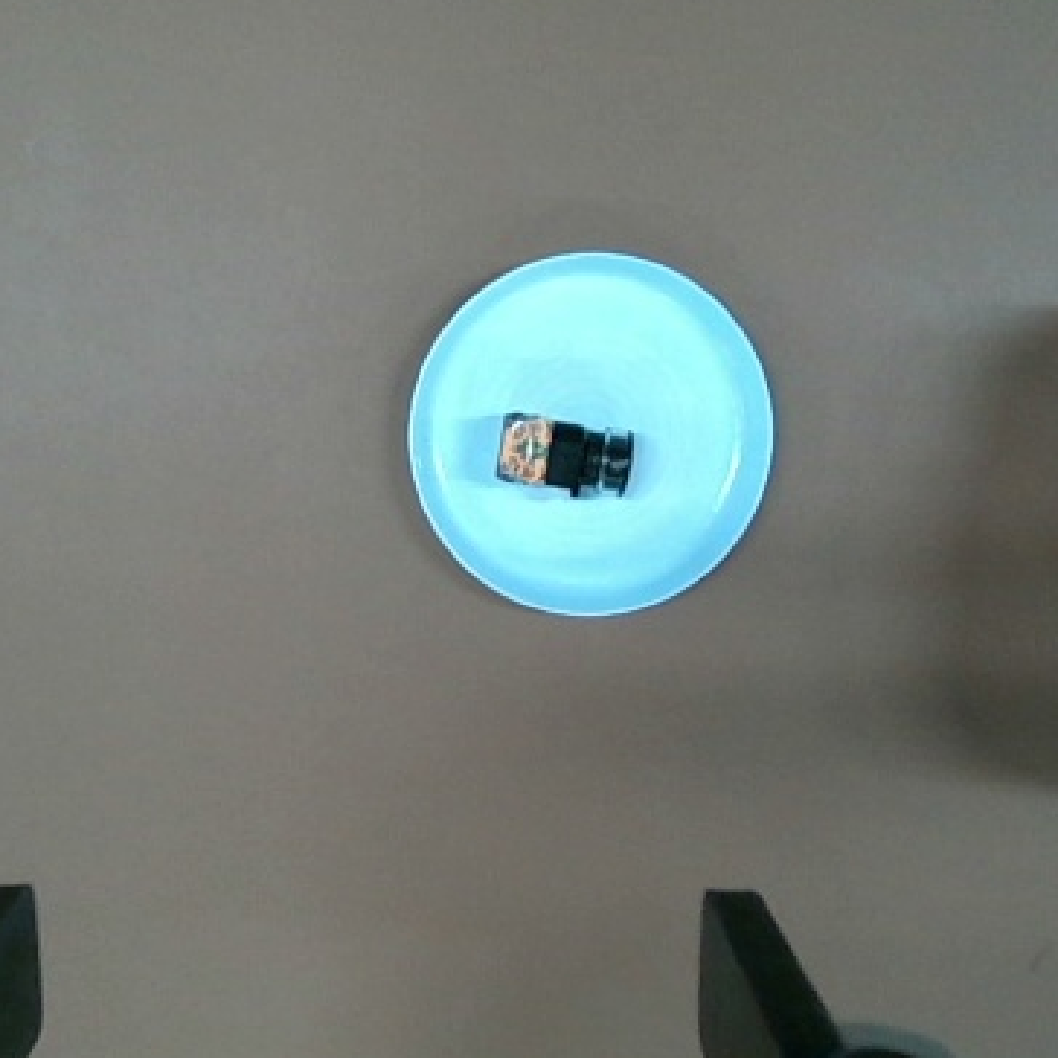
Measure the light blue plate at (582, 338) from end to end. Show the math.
Physical span: about 18.6 cm
Edge pixels: (408, 434), (771, 434)
Span in the image = 771 - 408 = 363 px
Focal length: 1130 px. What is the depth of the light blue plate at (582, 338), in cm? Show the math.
Distance = focal length * physical span / span in the image = 1130 * 18.6 / 363 = 57.9 cm
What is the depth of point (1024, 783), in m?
0.608
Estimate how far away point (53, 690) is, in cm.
61.1
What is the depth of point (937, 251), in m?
0.582
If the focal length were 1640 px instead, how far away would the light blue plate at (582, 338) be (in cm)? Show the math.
Distance = focal length * physical span / span in the image = 1640 * 18.6 / 363 = 84.0 cm
